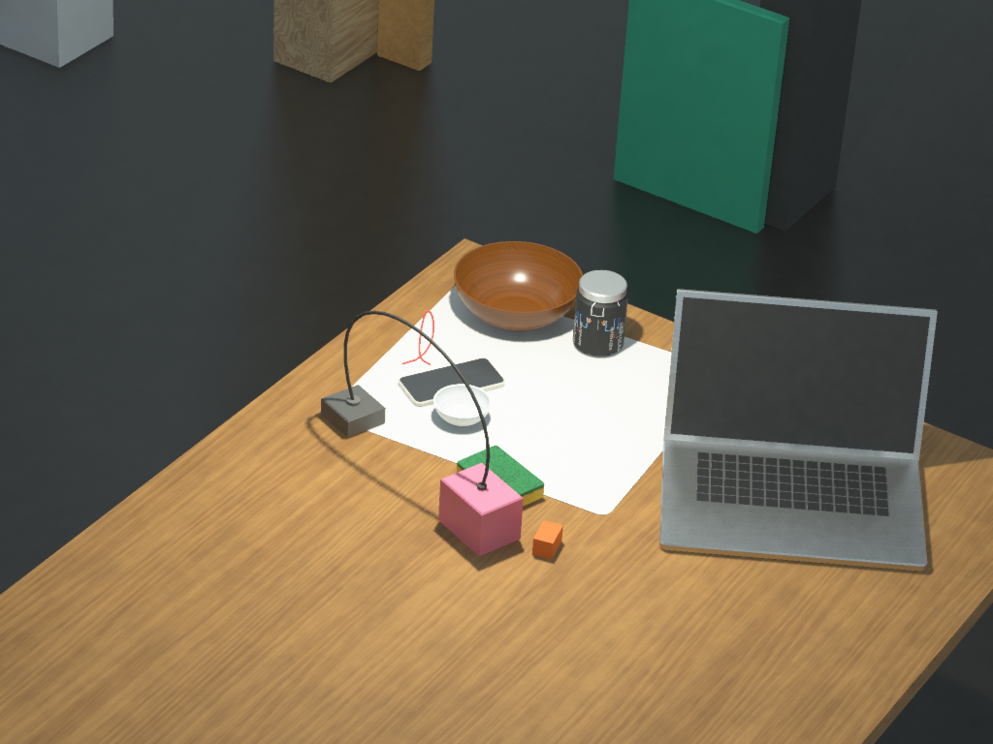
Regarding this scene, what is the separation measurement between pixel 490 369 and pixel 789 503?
507 millimetres

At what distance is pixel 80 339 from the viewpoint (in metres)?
5.816

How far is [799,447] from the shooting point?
4.166 meters

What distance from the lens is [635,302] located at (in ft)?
19.768

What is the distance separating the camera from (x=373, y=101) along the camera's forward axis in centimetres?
663.6

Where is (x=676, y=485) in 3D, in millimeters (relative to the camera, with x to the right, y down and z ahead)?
(248, 157, 4085)

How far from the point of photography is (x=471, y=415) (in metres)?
4.209

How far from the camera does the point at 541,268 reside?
4.475 metres

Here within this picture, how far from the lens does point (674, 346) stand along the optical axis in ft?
13.543

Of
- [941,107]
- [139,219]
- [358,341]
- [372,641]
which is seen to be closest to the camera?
[372,641]

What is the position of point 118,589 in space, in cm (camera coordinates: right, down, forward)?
(-49.2, 28.4, 386.1)

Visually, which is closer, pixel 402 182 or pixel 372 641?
pixel 372 641

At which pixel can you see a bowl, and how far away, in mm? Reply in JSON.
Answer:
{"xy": [517, 284], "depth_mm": 4477}

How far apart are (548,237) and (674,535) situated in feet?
7.461

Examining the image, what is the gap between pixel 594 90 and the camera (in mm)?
6728

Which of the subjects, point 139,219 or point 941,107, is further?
point 941,107

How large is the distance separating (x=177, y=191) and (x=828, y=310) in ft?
8.131

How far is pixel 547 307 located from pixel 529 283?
0.058 metres
